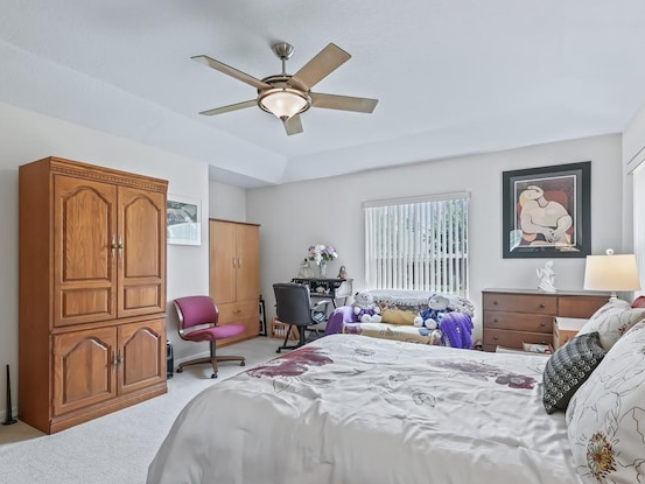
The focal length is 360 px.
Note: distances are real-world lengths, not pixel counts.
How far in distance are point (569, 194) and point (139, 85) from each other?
178 inches

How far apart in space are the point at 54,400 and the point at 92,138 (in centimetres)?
243

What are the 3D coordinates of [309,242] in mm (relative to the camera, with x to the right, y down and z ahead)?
(-212, 4, 5883)

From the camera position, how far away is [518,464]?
1.02m

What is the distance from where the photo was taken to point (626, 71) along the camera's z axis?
2714mm

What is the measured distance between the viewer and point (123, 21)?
2.29m

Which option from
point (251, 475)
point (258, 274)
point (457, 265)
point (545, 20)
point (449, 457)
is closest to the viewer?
point (449, 457)

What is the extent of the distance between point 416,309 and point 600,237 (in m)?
2.11

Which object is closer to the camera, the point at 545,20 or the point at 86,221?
the point at 545,20

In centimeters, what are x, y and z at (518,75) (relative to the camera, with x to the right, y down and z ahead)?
(159, -135, 295)

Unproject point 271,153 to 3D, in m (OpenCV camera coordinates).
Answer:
(-0.75, -1.28, 5.24)

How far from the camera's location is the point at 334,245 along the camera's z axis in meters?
5.65

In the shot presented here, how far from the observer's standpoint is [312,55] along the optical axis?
8.75ft

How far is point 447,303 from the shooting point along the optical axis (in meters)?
4.24

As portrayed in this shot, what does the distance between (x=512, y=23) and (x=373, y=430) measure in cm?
249

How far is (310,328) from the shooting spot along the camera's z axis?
5600 millimetres

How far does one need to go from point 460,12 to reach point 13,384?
14.2 feet

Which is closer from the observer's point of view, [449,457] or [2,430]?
[449,457]

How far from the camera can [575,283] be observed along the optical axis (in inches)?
158

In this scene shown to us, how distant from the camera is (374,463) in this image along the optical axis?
3.65ft

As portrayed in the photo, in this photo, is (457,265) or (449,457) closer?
(449,457)

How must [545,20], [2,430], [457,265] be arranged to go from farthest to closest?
1. [457,265]
2. [2,430]
3. [545,20]

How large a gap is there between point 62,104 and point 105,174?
78cm
